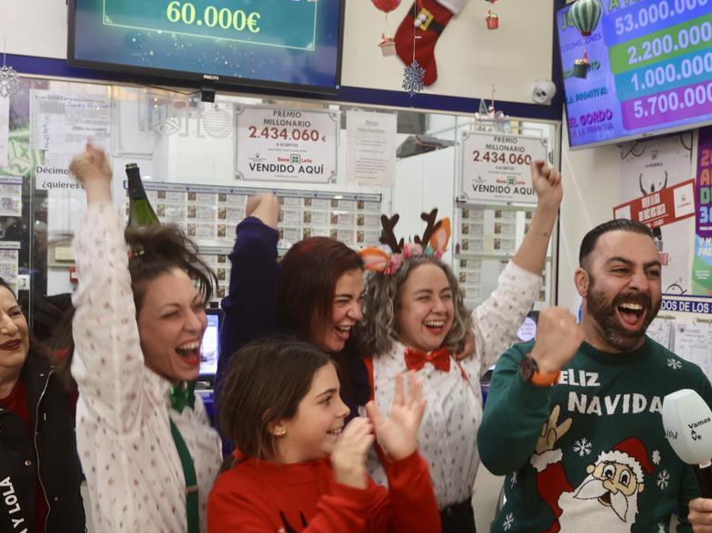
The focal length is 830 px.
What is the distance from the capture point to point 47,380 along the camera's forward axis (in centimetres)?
257

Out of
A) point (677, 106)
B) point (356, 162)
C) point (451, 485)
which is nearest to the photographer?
point (451, 485)

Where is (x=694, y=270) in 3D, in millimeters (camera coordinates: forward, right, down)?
(3772, 1563, 19)

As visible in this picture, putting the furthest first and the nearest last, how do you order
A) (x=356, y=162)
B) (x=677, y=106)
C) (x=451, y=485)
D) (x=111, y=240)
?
(x=356, y=162) → (x=677, y=106) → (x=451, y=485) → (x=111, y=240)

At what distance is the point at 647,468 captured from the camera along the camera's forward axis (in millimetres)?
1909

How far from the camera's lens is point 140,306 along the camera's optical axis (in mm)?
1873

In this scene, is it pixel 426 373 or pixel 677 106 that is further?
pixel 677 106

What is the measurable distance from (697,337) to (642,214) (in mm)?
714

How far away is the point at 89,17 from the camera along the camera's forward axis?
3.92m

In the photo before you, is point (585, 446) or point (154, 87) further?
point (154, 87)

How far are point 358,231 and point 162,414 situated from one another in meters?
2.79

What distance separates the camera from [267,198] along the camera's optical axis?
2.41 m

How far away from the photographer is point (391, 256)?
2.66m

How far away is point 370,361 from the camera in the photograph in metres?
2.41

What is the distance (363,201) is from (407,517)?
2855mm

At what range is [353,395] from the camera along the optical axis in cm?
232

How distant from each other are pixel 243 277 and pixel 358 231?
2.31 meters

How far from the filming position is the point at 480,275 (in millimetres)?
4661

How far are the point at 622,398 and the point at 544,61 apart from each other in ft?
10.6

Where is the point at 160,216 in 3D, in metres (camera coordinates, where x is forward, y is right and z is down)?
(4.22, -0.97, -0.25)

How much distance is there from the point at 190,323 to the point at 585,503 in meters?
0.99

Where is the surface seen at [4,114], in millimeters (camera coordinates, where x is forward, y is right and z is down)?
(3957, -1613, -699)

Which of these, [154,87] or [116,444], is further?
[154,87]
